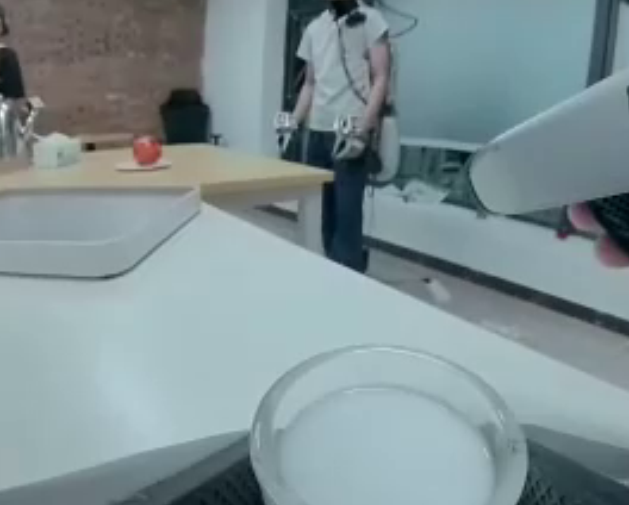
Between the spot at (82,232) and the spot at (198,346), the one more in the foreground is the spot at (198,346).
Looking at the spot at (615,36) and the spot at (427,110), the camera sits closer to the spot at (615,36).
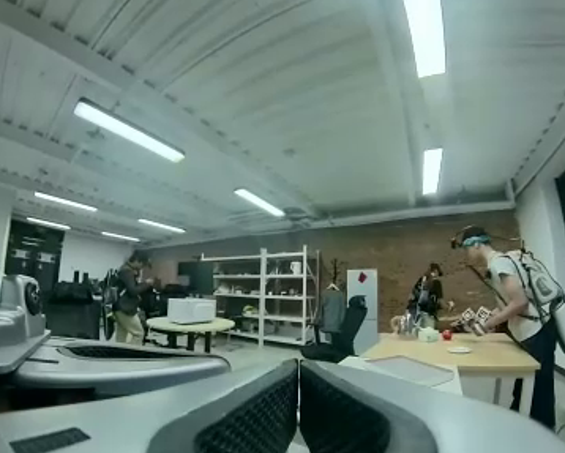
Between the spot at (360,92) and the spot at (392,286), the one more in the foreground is the spot at (360,92).
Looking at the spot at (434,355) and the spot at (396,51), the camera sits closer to the spot at (434,355).
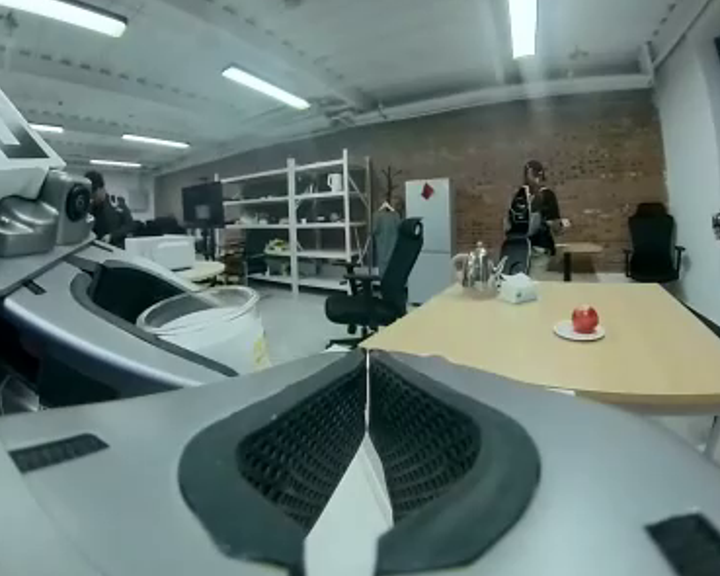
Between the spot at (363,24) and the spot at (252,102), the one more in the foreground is the spot at (363,24).
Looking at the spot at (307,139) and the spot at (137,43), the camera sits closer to the spot at (137,43).
